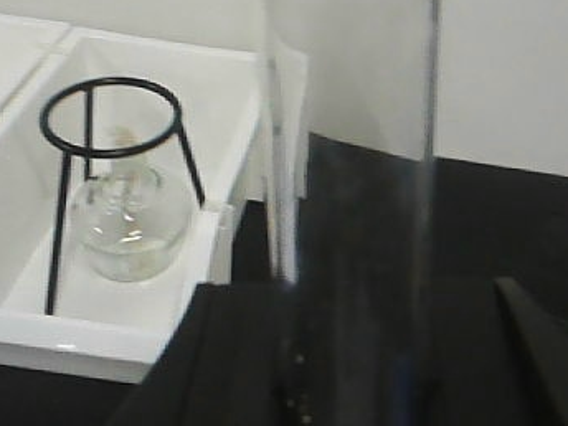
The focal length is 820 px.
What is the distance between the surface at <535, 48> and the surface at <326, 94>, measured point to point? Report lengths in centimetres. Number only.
55.3
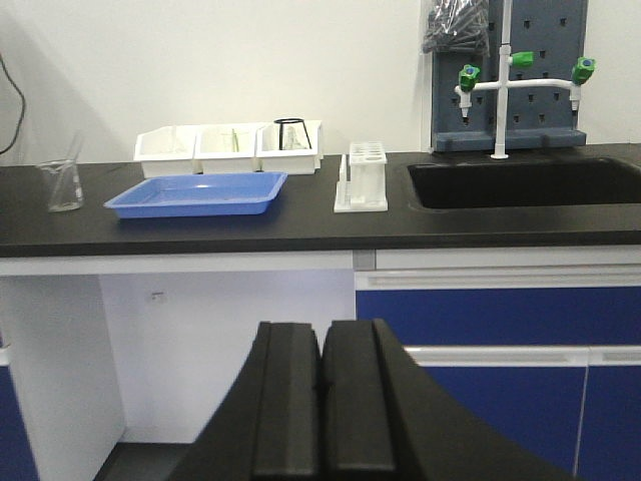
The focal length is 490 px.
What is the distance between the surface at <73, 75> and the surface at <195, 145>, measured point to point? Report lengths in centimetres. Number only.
55.3
